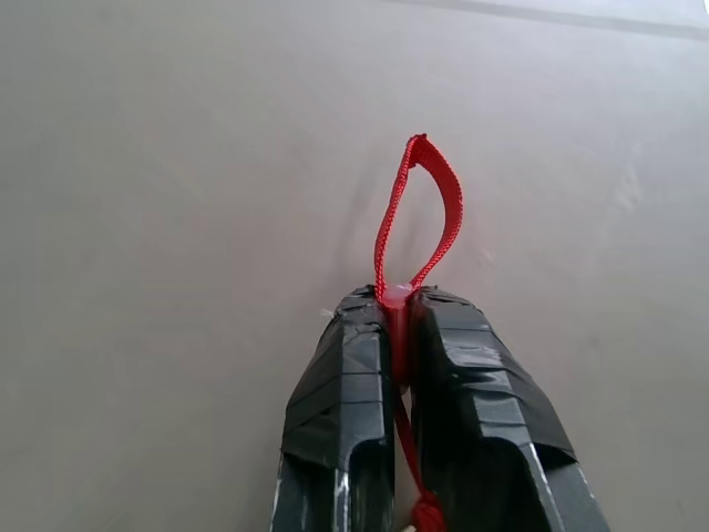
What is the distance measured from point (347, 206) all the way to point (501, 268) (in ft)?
0.164

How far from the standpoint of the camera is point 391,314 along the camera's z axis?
3.40 inches

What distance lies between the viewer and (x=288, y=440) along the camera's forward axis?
0.060 metres

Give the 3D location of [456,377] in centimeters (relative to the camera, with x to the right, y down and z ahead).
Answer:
(1.6, 1.6, 6.4)

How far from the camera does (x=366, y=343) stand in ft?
0.226

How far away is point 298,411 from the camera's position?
63 mm

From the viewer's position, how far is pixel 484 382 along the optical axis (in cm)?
6.3

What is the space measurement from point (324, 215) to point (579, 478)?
3.85 inches

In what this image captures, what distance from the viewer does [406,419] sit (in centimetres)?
8.3

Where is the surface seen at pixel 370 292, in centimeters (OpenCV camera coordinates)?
(0.5, 0.6, 9.5)

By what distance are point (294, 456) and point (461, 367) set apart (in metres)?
0.027

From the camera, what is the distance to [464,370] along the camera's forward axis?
0.064 metres

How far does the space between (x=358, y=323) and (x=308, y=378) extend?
0.013m

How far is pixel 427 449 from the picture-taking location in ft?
0.236

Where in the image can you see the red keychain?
(419, 216)
